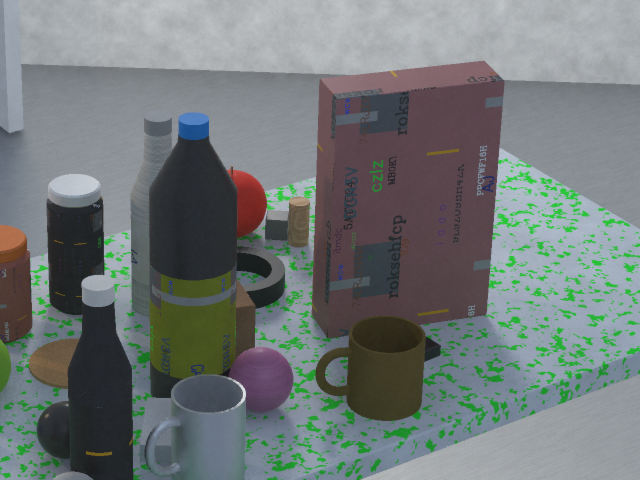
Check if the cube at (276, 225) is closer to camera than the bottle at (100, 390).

no

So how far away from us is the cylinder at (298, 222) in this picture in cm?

The camera is 253 cm from the cylinder at (298, 222).

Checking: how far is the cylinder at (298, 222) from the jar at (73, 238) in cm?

It's about 31 cm.

